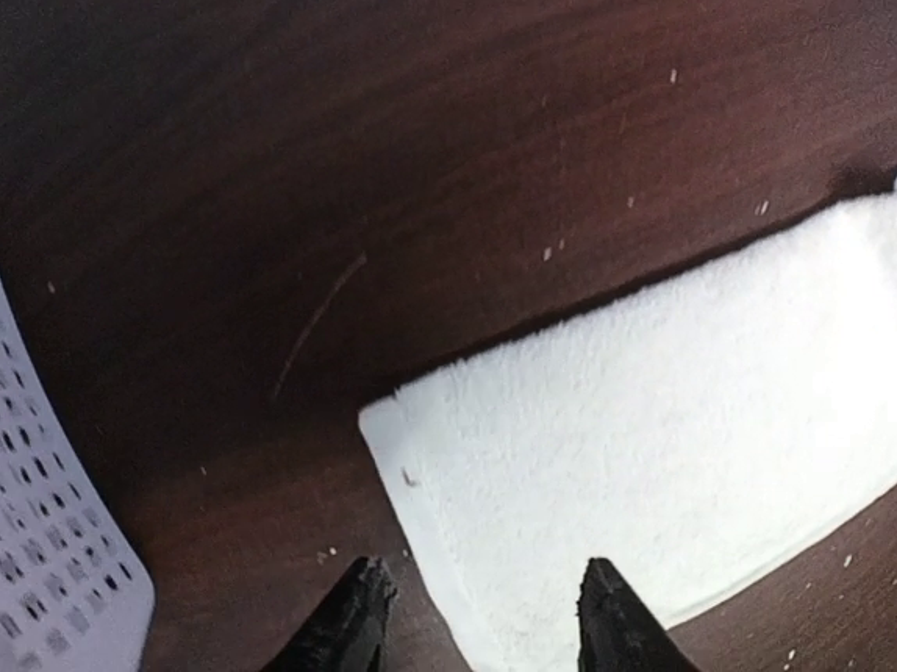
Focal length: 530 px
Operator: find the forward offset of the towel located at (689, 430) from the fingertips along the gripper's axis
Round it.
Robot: Approximately 0.07 meters
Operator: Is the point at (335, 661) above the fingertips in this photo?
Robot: No
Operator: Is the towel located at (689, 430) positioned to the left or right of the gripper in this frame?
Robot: Right
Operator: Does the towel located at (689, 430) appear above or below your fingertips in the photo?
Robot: Above
